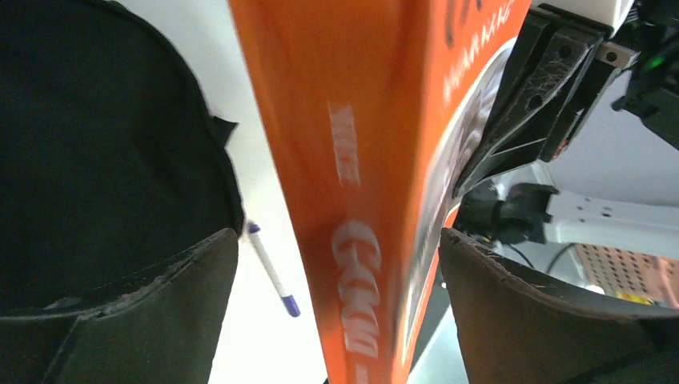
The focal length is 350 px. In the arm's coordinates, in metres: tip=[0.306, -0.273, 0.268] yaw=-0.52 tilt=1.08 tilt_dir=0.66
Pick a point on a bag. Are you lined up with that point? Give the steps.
Bag: pixel (121, 211)
Spot straight below the gripper: (196, 227)
Offset right in the image ≈ -0.072 m
Offset up in the image ≈ 0.014 m
Image right, in the arm's axes = (cos(yaw), sin(yaw)) = (cos(-0.52), sin(-0.52)) = (0.868, -0.497)
Image up, in the arm's axes = (-sin(yaw), cos(yaw)) = (0.497, 0.868)
Move = offset right × image right + offset up × image up = -0.072 × (0.868, -0.497) + 0.014 × (0.497, 0.868) = (-0.056, 0.048) m
Target = tip + move = (0.306, -0.273) + (-0.056, 0.048) = (0.250, -0.225) m
Distance to move = √((-0.056)² + 0.048²) = 0.074 m
Lined up (within 0.02 m)? 0.074 ≥ 0.02, so no
